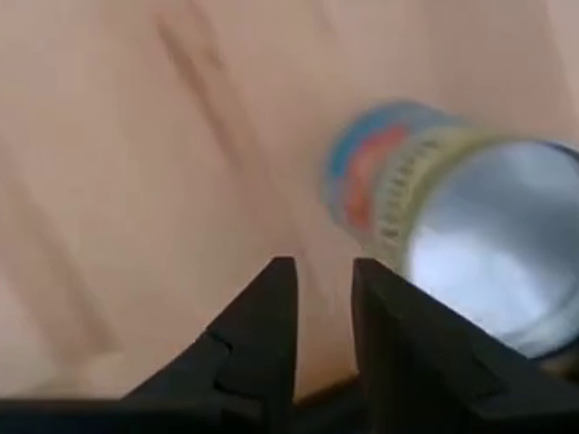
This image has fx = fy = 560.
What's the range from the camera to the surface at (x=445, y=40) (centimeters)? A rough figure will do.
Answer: approx. 24 cm
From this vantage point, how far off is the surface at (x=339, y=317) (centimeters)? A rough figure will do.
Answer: approx. 27 cm
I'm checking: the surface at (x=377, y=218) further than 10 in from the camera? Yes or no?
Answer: no
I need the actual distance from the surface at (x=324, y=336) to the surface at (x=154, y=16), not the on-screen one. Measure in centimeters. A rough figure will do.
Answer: approx. 16 cm
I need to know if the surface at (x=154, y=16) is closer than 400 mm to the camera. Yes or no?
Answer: yes
